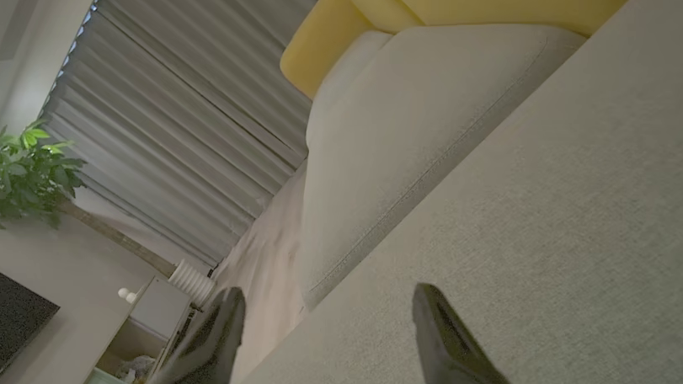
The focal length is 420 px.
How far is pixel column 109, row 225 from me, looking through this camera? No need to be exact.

3.36 meters

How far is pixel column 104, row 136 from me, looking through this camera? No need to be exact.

3.79 meters

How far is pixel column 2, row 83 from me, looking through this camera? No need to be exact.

3.46 meters

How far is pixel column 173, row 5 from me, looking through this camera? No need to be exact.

3.49 meters

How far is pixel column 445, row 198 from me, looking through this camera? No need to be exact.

0.40 meters

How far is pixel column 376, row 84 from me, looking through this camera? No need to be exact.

1.16 meters

